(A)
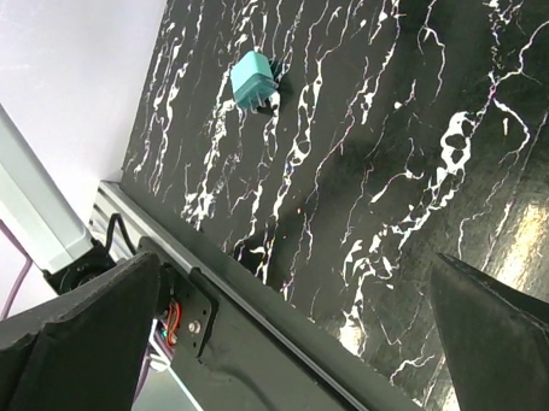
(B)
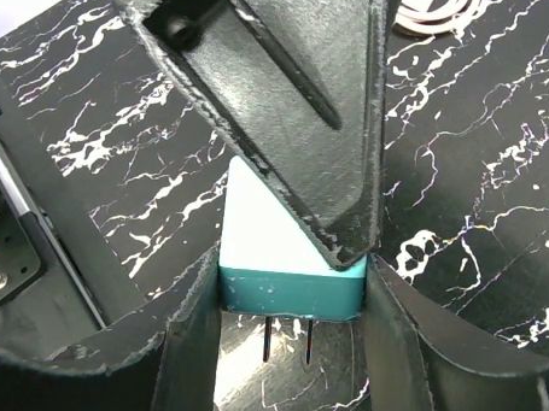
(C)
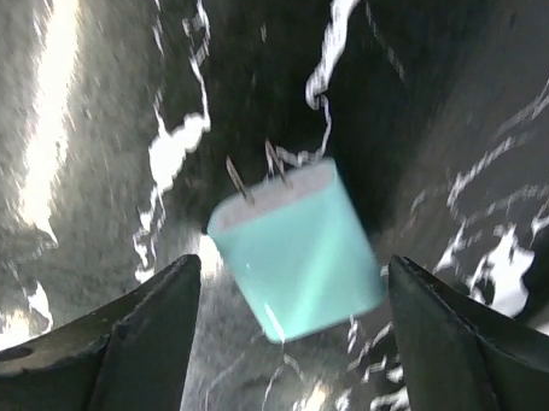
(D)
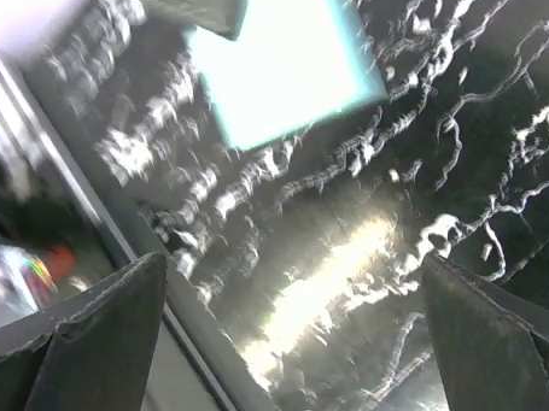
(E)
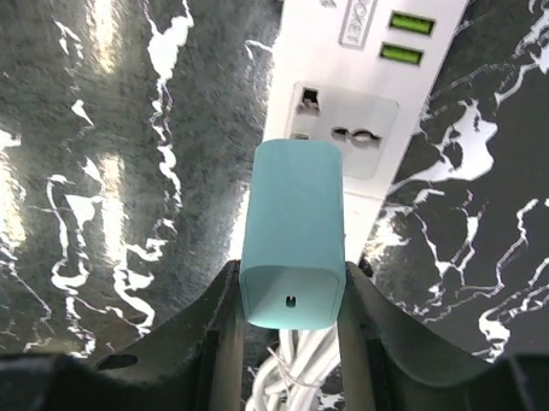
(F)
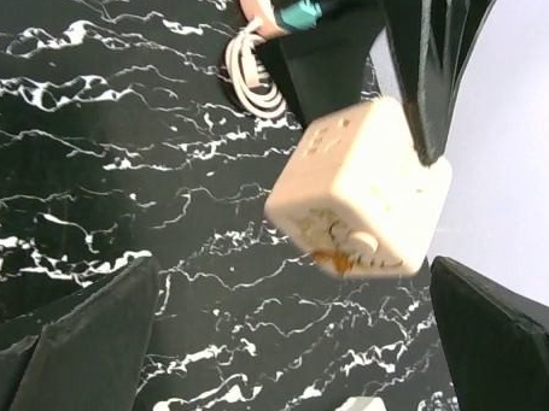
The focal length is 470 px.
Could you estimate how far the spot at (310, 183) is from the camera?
Its depth is about 19.1 cm.
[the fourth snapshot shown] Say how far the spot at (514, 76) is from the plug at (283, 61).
About 29.7 cm, straight-line.
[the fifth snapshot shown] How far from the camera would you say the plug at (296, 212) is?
Somewhere near 12.8 cm.
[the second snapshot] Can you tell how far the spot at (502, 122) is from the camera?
Roughly 39.2 cm from the viewpoint.
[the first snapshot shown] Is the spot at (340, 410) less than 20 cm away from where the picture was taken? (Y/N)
N
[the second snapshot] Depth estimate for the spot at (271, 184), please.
11.9 cm from the camera.
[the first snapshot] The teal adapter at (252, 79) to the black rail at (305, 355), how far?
Close to 27.2 cm.
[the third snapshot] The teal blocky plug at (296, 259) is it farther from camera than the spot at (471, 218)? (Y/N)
N
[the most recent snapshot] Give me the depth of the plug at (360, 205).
Its depth is about 17.6 cm.
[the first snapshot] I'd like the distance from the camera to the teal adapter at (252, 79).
About 47.9 cm.
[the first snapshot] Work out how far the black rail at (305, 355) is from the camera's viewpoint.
Around 42.2 cm.
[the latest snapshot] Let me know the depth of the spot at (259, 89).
Around 59.3 cm.
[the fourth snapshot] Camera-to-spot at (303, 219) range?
40.0 cm or so.
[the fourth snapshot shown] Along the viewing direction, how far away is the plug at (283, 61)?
About 11.8 cm.
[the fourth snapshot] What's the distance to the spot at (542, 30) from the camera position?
About 34.5 cm.
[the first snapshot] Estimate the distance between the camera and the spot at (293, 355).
42.7 cm from the camera.
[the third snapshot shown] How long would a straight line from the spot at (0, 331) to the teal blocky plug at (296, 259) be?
12.5 cm or so.
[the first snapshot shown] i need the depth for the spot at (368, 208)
It's 37.9 cm away.
